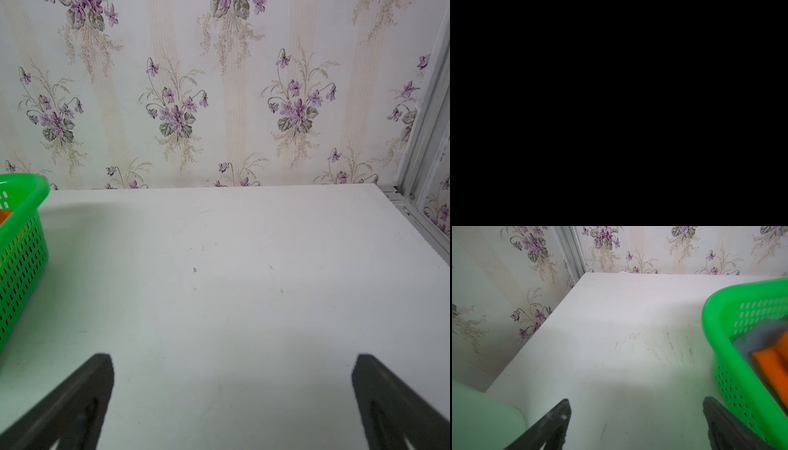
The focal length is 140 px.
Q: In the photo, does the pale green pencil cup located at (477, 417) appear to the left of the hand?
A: Yes
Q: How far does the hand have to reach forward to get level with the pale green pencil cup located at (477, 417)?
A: It's 0.011 m.
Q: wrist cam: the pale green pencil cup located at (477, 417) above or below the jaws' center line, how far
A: Approximately 0.033 m down.
